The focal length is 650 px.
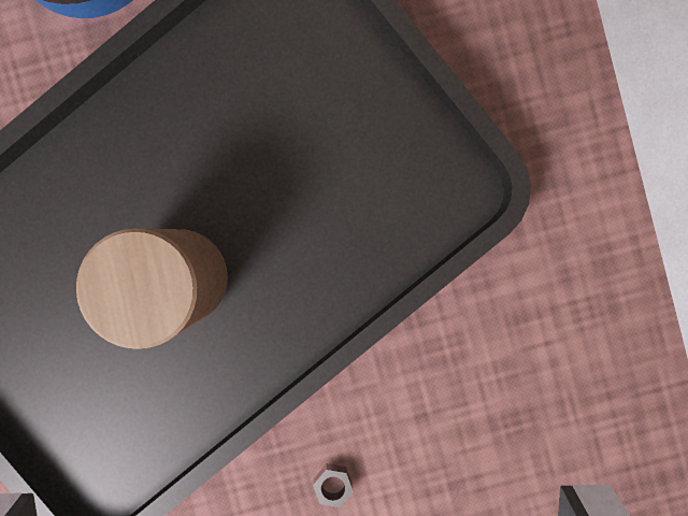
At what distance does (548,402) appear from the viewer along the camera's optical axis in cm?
24.0

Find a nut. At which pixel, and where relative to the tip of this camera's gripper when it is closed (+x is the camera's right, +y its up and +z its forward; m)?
(330, 497), offset (0.003, -0.043, 0.122)

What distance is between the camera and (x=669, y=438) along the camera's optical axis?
9.46 inches

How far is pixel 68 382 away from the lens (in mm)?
236

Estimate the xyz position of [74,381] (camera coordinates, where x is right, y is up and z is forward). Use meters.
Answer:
(-0.098, -0.045, 0.236)

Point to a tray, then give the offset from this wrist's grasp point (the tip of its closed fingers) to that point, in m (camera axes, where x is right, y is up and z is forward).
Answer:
(290, 201), offset (-0.011, 0.065, 0.118)

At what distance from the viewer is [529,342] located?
0.783 ft

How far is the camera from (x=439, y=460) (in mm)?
240

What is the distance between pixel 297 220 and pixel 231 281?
32mm

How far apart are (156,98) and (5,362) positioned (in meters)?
0.110

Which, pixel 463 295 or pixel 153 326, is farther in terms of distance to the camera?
pixel 463 295

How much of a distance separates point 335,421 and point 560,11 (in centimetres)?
17.0

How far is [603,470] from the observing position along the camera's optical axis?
241 mm

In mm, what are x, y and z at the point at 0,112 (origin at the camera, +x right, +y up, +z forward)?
(-124, 53, 235)

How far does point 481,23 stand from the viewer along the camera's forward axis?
234 millimetres

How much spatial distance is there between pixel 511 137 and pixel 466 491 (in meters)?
0.132

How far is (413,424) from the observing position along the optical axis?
9.44 inches

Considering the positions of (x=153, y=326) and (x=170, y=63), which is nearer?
(x=153, y=326)

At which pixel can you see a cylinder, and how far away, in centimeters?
[149, 285], 18.3 centimeters
